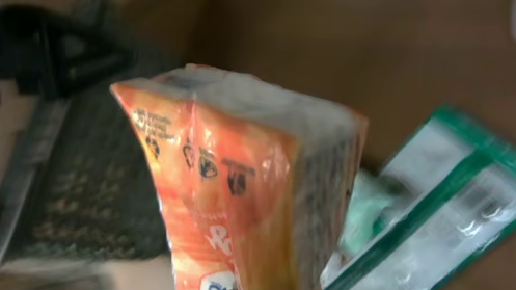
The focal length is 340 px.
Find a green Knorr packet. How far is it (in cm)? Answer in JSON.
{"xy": [470, 182], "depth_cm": 31.6}
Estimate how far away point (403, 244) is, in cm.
34.5
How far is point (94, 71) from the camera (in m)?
0.302
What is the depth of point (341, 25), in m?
0.512
